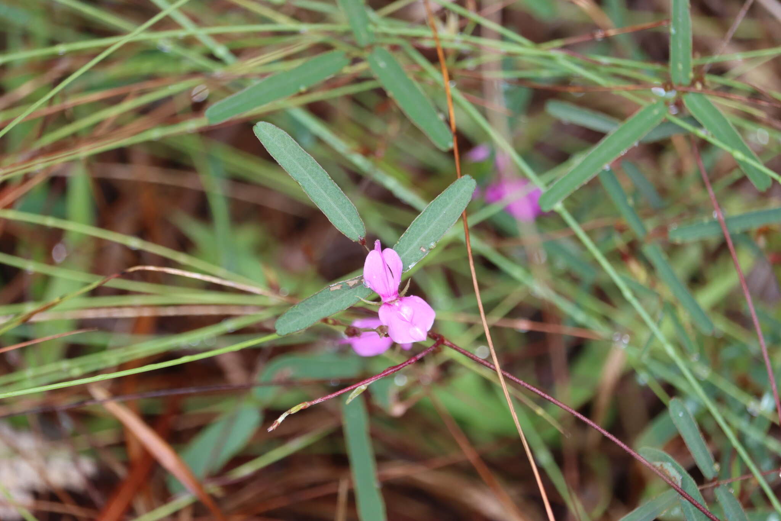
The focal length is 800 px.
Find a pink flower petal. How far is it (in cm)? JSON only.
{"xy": [383, 272], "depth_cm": 14.0}
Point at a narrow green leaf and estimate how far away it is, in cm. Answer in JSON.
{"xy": [279, 87], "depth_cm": 17.7}
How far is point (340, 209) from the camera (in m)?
0.148
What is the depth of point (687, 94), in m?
0.176
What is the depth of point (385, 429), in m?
0.240
